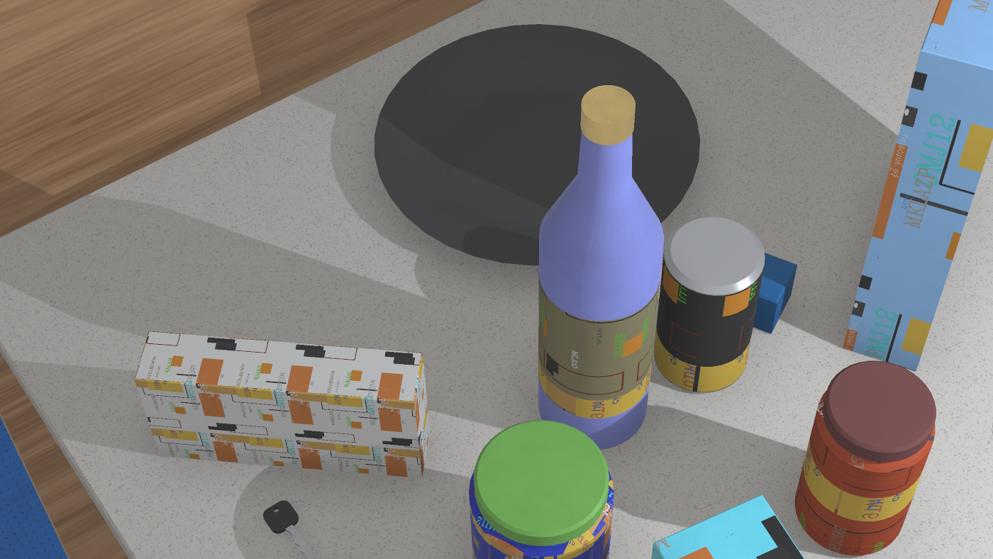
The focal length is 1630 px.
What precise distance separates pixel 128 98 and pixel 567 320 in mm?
452

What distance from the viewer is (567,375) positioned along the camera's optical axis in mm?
1053

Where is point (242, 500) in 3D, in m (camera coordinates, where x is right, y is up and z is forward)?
(-0.171, -0.149, 1.095)

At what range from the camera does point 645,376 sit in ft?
3.525

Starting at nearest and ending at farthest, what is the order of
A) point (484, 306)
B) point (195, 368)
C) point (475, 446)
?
point (195, 368) < point (475, 446) < point (484, 306)

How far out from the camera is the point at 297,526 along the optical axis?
108.2cm

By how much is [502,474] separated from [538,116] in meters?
0.400

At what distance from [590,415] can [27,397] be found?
23.37 inches

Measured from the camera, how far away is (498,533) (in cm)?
98.3

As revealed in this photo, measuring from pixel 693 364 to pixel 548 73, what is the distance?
0.324 meters

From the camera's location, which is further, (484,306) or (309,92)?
(309,92)

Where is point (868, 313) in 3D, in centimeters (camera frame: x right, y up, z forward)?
(25.7, -2.3, 112.1)

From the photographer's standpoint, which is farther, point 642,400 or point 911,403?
point 642,400

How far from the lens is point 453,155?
1277 millimetres

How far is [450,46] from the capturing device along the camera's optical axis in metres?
1.324

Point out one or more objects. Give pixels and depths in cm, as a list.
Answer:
- jar (541, 495): 98.0 cm
- can (707, 303): 105.5 cm

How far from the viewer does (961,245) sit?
3.996ft

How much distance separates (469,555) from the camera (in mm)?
1067
